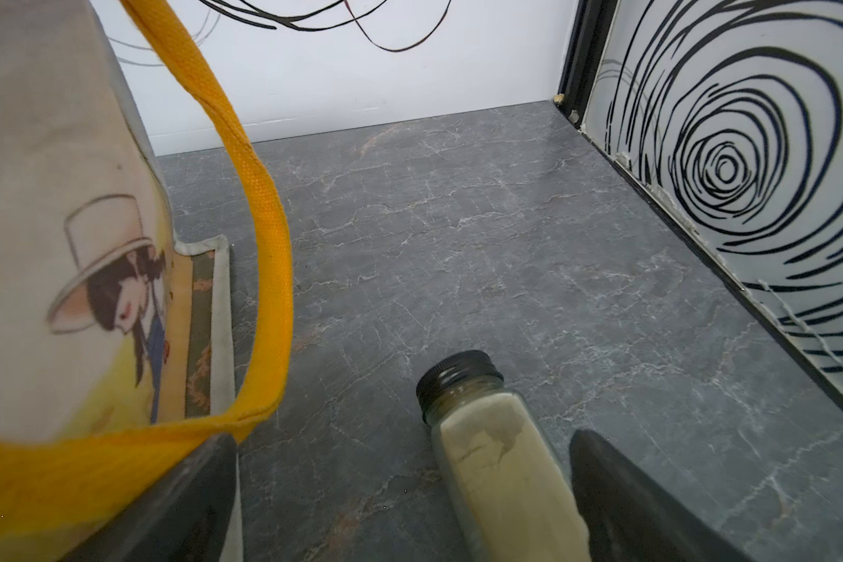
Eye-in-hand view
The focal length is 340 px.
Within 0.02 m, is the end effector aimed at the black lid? No.
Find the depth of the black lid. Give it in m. Roughly 0.162 m.
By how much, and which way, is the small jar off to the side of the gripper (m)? 0.041 m to the right or so.
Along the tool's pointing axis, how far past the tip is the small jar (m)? Approximately 0.007 m.
